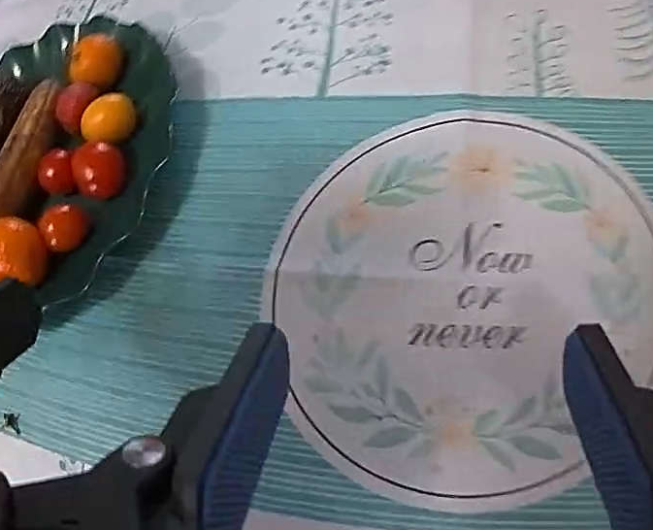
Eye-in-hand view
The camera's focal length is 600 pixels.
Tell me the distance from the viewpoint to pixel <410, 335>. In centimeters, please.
About 27.5 centimeters from the camera.
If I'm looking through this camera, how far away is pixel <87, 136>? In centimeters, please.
Roughly 35.0 centimeters.
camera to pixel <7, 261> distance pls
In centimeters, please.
Estimated at 30.7 centimeters.
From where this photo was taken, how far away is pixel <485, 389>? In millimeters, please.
Roughly 256 millimeters.
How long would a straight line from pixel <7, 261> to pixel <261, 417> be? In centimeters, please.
Estimated: 27.1 centimeters.
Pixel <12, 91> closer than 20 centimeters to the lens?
Nope
